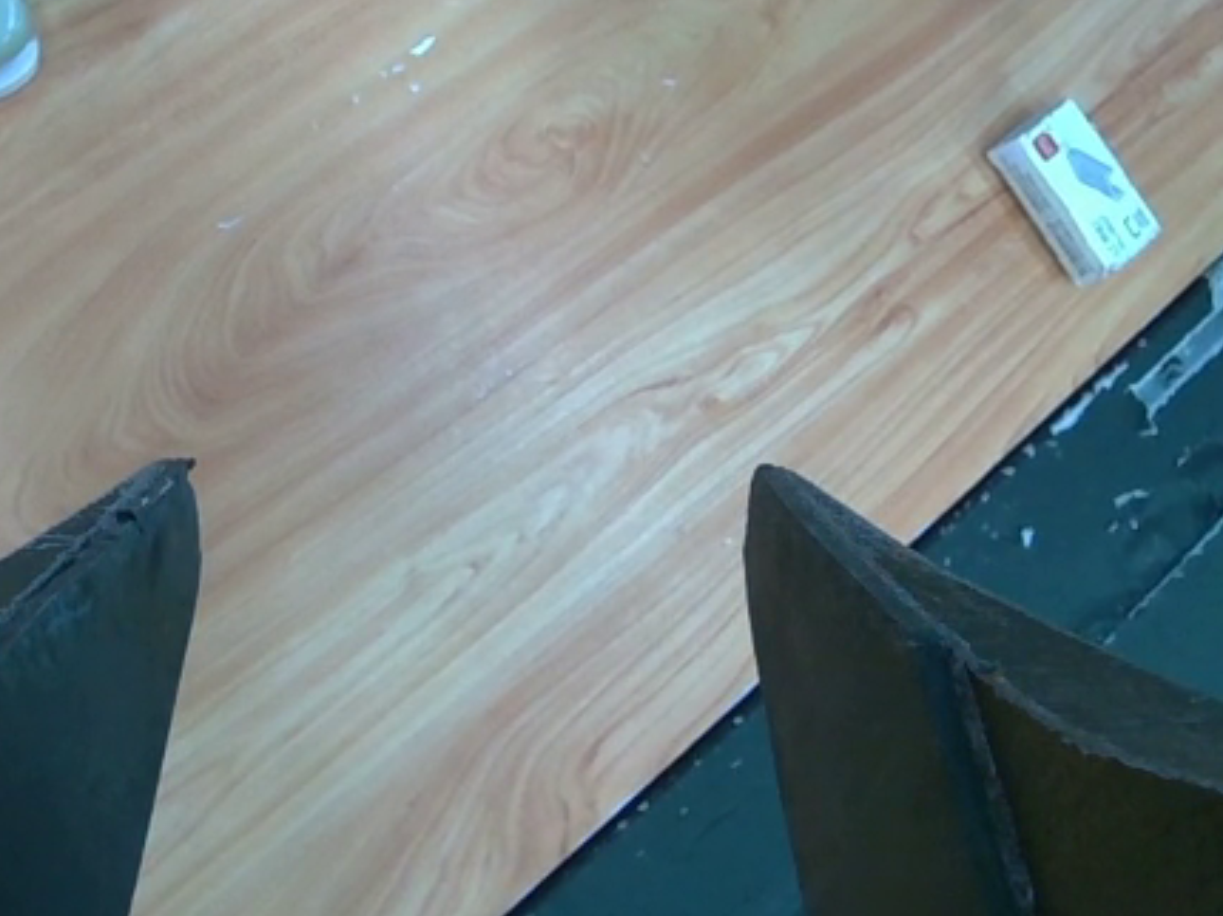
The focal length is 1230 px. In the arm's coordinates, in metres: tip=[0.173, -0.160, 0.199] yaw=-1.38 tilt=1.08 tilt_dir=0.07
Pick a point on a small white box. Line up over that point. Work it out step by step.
Small white box: pixel (1056, 160)
Where the gripper would land: (305, 525)
Gap right in the picture ≈ 0.236 m
Gap up in the picture ≈ 0.119 m
Picture right, in the arm's axes = (cos(yaw), sin(yaw)) = (cos(-1.38), sin(-1.38)) = (0.190, -0.982)
Picture up, in the arm's axes = (-sin(yaw), cos(yaw)) = (0.982, 0.190)
Move = gap right * picture right + gap up * picture up = 0.236 * (0.190, -0.982) + 0.119 * (0.982, 0.190) = (0.162, -0.209) m
Goal = tip + move = (0.173, -0.160) + (0.162, -0.209) = (0.335, -0.369) m
Length of the move = sqrt(0.162^2 + (-0.209)^2) = 0.264 m
Lined up before moving (within 0.02 m)? 0.264 >= 0.02, so no
